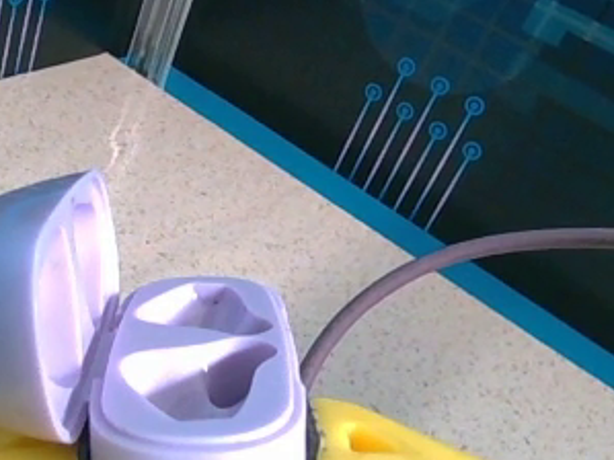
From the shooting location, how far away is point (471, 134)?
2.512ft

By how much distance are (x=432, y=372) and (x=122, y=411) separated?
1.895 feet

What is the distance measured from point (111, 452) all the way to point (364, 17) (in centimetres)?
74.3

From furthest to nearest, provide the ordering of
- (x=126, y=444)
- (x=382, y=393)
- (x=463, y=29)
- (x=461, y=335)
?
(x=463, y=29), (x=461, y=335), (x=382, y=393), (x=126, y=444)

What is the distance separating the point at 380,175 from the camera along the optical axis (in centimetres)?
82.5

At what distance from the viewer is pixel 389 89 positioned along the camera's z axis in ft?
2.59

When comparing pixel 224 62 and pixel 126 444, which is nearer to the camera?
pixel 126 444

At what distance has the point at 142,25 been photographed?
0.87 meters

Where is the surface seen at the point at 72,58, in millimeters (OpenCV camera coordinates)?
(-246, -180, 808)

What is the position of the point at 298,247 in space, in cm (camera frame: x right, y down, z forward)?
(-0.9, 1.4, 70.0)

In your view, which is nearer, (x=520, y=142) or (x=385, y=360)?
(x=385, y=360)

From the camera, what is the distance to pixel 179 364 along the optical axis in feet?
0.28

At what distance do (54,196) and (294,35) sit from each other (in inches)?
30.01

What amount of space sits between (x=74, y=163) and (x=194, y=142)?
14.0cm

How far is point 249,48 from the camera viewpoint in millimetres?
852

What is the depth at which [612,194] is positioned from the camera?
72.3 centimetres

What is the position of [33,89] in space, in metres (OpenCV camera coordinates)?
(-0.262, -0.135, 0.735)

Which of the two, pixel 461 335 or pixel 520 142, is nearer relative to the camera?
pixel 461 335

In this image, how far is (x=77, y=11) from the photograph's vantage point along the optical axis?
30.27 inches

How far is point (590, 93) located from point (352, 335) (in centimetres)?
29.1

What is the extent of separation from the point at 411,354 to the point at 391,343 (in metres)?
0.02

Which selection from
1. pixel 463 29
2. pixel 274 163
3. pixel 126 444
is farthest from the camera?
pixel 274 163

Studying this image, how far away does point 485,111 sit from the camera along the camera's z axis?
29.60 inches
